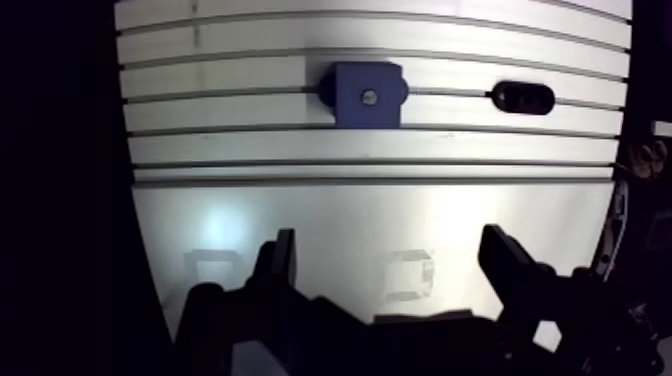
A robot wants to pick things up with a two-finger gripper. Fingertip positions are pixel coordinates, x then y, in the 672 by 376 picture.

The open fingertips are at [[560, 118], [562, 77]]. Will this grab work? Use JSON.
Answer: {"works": false, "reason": "misses"}

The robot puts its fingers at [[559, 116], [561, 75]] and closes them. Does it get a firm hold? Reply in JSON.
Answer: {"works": false, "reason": "misses"}

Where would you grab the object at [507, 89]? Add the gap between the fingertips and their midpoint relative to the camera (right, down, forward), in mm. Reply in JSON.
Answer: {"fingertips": [[522, 120], [523, 77]], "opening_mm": 62, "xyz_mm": [286, -132, 480]}

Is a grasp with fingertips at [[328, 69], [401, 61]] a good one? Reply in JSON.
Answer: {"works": true}

